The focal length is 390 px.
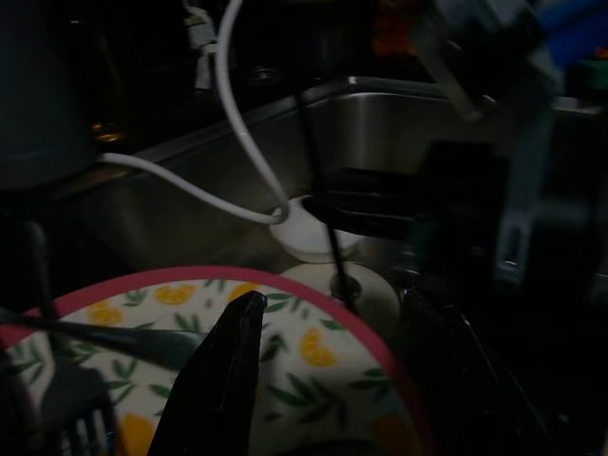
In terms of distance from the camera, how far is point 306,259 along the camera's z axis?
1.837 feet

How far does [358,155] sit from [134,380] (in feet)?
1.872

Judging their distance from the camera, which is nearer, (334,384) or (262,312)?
(262,312)

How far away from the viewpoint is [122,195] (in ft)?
1.371

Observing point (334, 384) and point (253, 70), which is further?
point (253, 70)

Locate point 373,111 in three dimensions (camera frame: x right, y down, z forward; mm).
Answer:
(108, -193, 639)

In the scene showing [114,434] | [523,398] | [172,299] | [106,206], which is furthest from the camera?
[106,206]

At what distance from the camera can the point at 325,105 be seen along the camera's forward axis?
2.015 feet

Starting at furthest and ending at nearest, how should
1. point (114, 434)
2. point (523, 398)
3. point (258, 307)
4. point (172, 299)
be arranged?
1. point (172, 299)
2. point (114, 434)
3. point (258, 307)
4. point (523, 398)

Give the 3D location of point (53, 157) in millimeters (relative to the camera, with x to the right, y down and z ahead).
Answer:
(-243, -67, 362)

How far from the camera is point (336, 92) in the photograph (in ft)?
2.074

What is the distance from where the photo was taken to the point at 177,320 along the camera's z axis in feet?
0.544

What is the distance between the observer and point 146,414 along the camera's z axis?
0.470 feet

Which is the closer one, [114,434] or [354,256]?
[114,434]

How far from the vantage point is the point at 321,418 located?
132 millimetres

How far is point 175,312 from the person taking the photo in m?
0.174

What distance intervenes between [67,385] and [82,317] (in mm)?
38

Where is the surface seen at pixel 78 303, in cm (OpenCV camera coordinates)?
(-11.3, 3.7, 18.7)

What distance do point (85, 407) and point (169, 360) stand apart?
1.41 inches

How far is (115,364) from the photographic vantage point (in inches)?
6.05

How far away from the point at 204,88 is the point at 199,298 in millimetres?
409

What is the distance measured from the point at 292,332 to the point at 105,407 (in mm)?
77

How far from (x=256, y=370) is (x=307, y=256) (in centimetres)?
46.2
